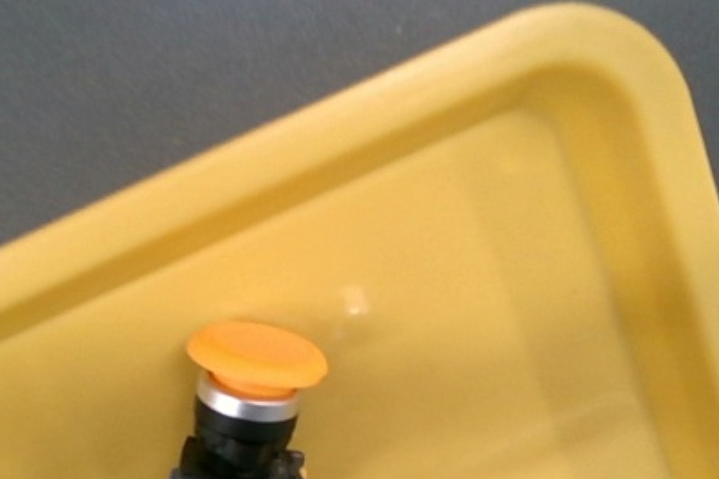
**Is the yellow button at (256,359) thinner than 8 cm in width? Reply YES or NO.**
YES

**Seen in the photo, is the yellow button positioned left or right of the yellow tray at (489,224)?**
left

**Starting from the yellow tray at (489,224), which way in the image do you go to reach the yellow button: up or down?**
down

